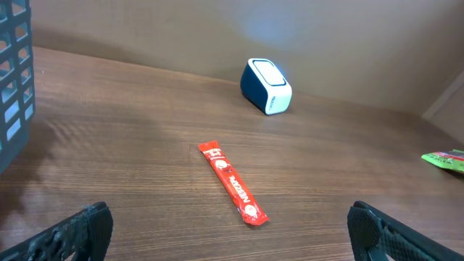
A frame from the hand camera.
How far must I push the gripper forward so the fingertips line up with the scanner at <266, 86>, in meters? around 0.435 m
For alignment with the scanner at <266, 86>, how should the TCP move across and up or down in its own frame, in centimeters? right: 7.6 cm; down: 6.7 cm
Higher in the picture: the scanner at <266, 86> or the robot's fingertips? the scanner at <266, 86>
